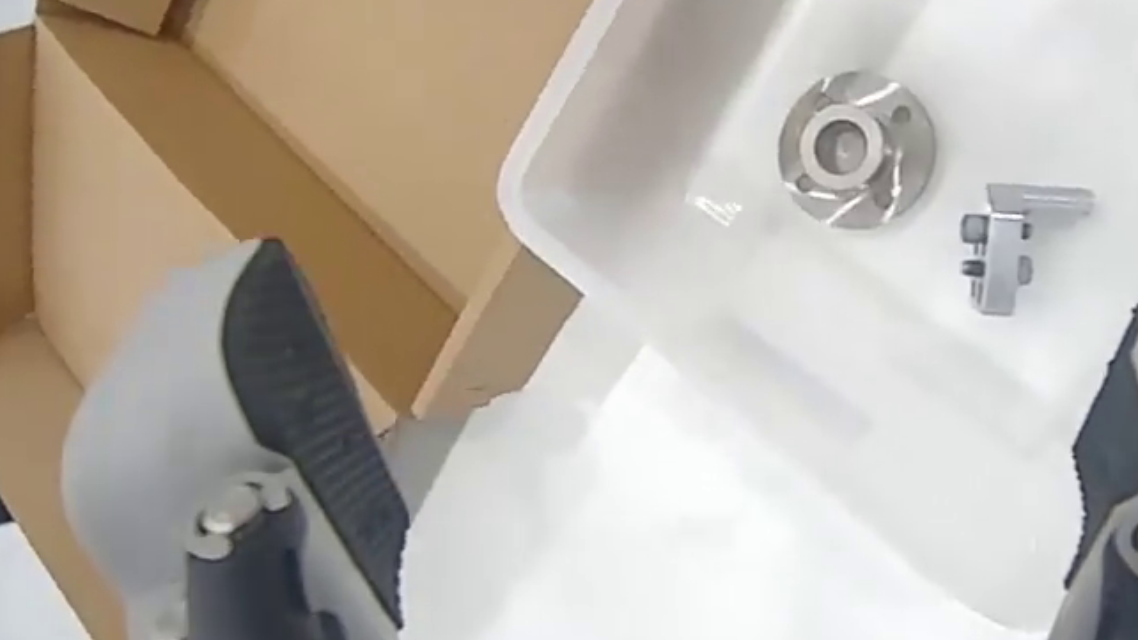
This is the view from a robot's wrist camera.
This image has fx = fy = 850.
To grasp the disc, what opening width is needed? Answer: Around 0.053m
